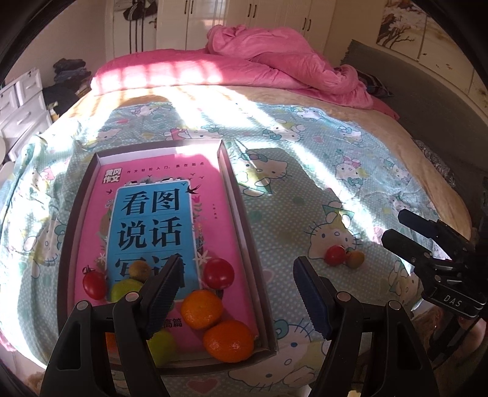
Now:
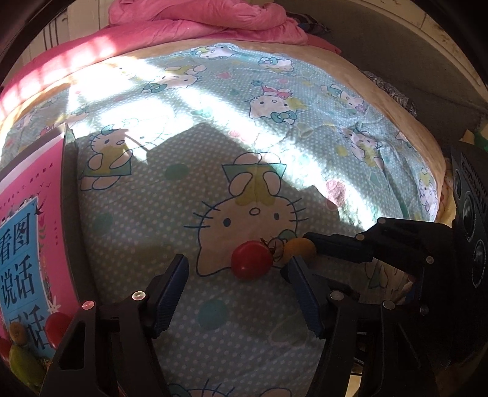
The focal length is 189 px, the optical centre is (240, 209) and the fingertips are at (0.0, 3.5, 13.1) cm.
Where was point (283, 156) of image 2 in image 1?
[353, 207]
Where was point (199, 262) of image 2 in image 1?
[309, 251]
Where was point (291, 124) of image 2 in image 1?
[359, 188]
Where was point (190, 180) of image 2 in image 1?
[306, 208]
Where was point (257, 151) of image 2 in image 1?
[340, 201]
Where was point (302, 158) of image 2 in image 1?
[363, 211]
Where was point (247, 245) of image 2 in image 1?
[335, 246]
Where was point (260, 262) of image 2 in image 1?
[340, 256]
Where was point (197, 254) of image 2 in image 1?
[309, 247]
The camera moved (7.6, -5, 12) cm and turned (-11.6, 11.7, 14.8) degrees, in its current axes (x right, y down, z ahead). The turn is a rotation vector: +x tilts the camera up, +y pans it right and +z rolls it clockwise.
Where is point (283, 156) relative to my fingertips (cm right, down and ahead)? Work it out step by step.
In image 1: (353, 207)
Lens distortion: too large to triangulate
Depth ~ 18.9 cm
Right of the camera ~ 4.5 cm
Down from the camera ~ -5.5 cm
Offset = (right, down, depth) - fingertips = (4.5, -5.5, 18.9) - (0.0, 3.5, 13.1) = (4.5, -9.0, 5.8) cm
Between the fingers? no
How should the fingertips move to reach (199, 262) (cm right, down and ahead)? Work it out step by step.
In image 1: (309, 251)
Lens distortion: too large to triangulate
Depth ~ 12.9 cm
Right of the camera ~ -2.9 cm
Down from the camera ~ 3.8 cm
Offset = (right, down, depth) - fingertips = (-2.9, 3.8, 12.9) - (0.0, 3.5, 13.1) = (-2.9, 0.3, -0.2) cm
Between the fingers? maybe
